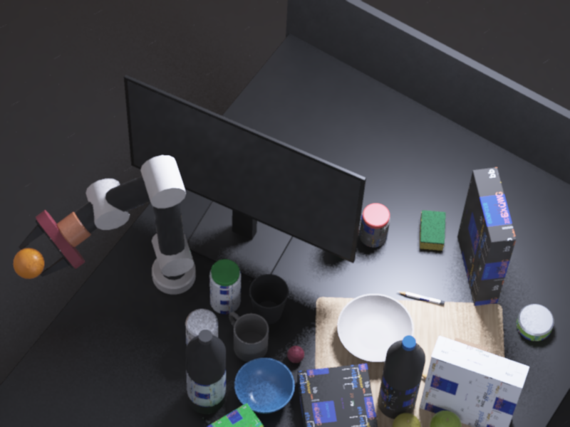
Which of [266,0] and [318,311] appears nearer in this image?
[318,311]

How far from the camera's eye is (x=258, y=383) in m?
3.929

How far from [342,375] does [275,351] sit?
0.185 meters

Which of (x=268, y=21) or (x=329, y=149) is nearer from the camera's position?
(x=329, y=149)

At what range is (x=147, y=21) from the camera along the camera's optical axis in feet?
17.523

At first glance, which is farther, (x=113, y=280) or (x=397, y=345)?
(x=113, y=280)

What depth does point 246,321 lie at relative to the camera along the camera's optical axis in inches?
155.36

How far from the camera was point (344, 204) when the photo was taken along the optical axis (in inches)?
148.20

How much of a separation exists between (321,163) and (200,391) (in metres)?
0.586

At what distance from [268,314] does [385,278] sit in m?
0.319

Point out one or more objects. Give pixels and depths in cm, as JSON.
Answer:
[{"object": "bottle", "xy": [401, 377], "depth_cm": 370.9}, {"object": "ball", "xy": [296, 354], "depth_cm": 393.3}]

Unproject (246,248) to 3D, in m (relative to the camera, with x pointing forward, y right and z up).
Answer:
(4.106, -0.092, -0.085)

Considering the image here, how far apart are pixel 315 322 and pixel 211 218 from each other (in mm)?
376

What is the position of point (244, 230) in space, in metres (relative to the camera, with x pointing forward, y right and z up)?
(4.097, -0.099, -0.040)

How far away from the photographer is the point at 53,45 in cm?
528.1

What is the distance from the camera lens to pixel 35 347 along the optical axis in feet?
13.001

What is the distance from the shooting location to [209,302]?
4039 mm

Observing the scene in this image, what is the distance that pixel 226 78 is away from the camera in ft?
17.183
